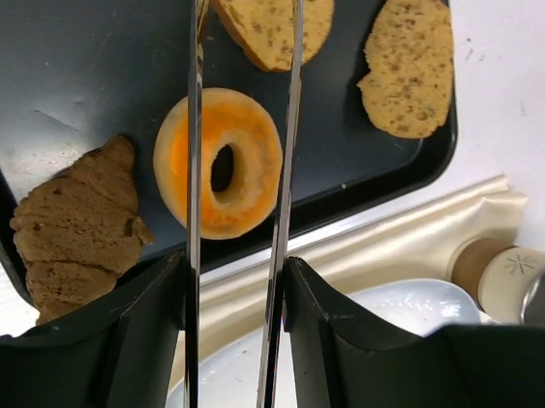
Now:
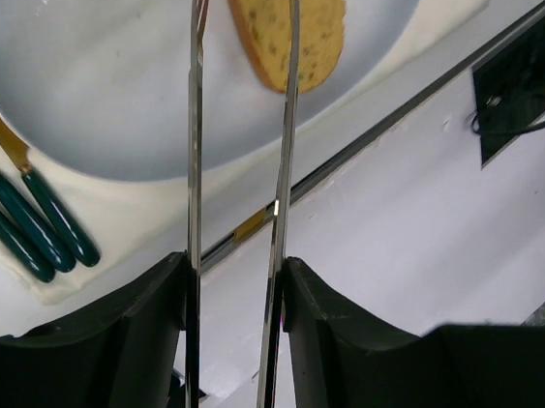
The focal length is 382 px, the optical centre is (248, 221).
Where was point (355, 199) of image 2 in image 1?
out of view
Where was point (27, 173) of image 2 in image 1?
out of view
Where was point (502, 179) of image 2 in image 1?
out of view
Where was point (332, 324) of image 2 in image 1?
on the gripper
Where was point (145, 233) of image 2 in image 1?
out of view
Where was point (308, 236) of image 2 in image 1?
out of view
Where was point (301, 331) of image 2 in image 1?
on the gripper
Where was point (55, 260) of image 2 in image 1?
out of view
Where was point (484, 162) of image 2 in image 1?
out of view
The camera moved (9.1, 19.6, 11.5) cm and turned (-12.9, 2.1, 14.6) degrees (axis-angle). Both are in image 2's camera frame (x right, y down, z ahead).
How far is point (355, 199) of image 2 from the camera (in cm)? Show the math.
Same point in image 1: out of view, so can't triangulate
Depth by eye ≈ 37.9 cm
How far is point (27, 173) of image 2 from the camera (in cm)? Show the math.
Same point in image 1: out of view, so can't triangulate
Depth by eye ≈ 24.0 cm
